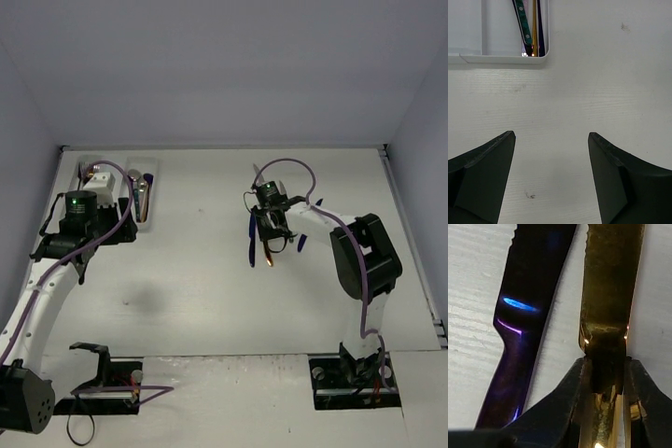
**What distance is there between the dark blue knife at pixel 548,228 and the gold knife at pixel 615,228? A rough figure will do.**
23 mm

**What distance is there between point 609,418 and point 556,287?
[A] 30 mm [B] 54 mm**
B

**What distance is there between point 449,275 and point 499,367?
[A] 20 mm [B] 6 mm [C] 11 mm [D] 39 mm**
D

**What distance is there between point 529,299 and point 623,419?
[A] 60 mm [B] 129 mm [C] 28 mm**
A

